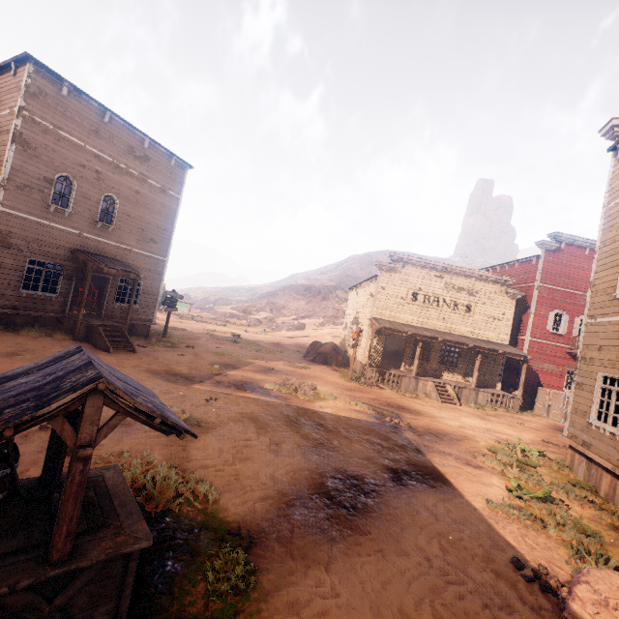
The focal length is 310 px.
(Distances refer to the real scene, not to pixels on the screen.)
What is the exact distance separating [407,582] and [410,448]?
5507 mm

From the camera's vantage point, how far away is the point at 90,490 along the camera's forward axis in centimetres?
341

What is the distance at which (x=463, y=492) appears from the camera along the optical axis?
23.4 feet

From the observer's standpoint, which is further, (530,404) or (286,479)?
(530,404)

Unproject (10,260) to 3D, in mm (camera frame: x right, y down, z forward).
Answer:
(-12400, -2023, 12820)

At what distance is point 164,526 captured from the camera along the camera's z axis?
4.27 meters

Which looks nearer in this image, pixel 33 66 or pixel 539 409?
pixel 33 66

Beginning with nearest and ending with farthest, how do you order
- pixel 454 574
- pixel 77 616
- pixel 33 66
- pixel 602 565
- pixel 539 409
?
pixel 77 616
pixel 454 574
pixel 602 565
pixel 33 66
pixel 539 409

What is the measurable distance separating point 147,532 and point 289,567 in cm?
199

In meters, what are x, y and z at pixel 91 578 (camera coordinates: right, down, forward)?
(-1.91, 2.36, 2.71)

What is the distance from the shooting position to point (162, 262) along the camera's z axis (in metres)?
19.1

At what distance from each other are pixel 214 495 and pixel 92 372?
11.2 feet

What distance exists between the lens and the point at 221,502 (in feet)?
16.4

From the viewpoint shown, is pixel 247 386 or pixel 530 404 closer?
pixel 247 386

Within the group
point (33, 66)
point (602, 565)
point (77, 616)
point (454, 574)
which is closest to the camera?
point (77, 616)

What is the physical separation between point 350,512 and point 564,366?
24.4 meters

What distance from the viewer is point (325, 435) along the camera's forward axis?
896 cm

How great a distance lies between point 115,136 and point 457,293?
73.9ft

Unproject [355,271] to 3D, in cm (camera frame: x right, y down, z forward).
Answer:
(1043, -867, 7025)

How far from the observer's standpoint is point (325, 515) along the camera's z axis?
5258 mm

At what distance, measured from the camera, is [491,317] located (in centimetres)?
2198

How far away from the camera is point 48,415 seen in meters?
2.35

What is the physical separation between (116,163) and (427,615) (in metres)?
19.9
